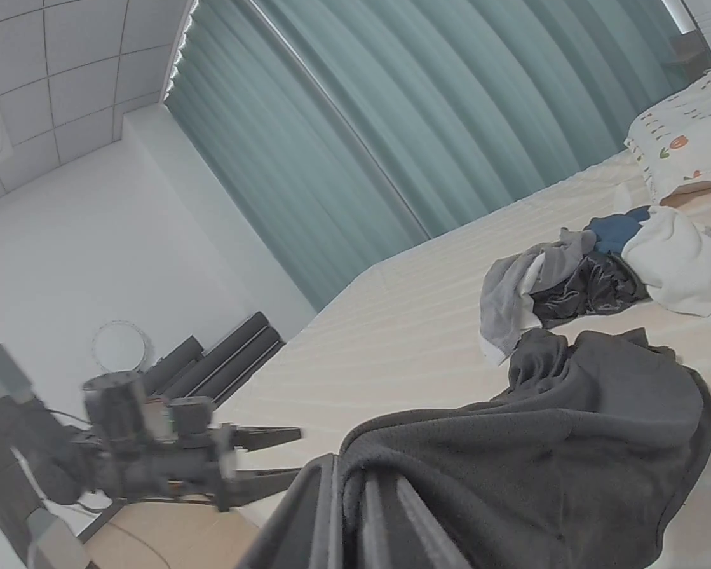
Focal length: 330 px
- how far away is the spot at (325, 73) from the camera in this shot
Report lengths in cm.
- 181.5 cm
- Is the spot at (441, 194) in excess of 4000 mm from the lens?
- no
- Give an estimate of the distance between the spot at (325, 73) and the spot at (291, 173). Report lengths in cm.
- 84.7 cm
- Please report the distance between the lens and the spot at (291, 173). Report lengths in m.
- 2.472 m
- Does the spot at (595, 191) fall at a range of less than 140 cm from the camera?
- yes
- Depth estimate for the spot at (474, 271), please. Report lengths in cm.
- 99.2 cm
